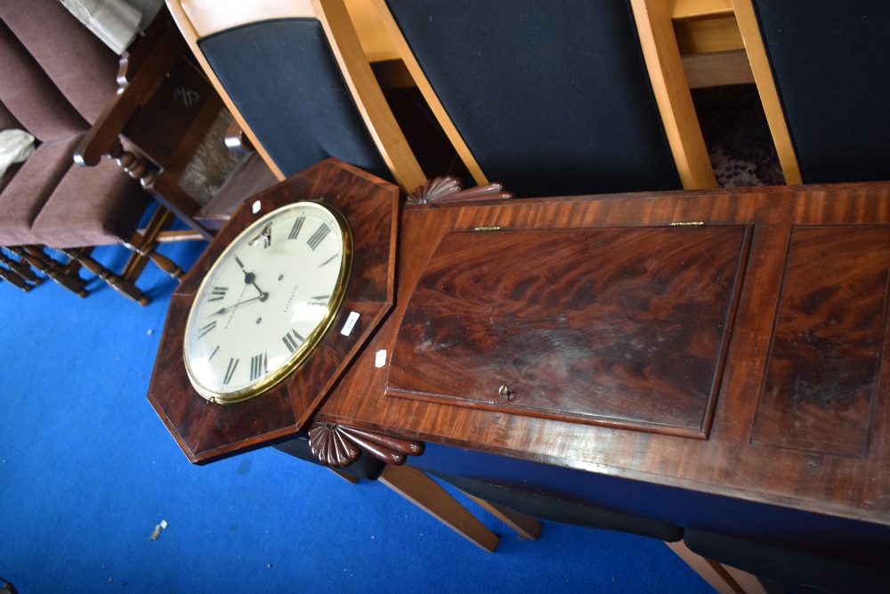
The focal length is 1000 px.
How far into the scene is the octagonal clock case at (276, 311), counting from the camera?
148 cm
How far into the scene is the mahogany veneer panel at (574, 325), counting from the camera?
120 cm
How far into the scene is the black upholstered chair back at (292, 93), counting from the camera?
165 cm
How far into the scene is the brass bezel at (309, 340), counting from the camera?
141 cm
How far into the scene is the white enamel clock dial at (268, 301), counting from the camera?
151 cm
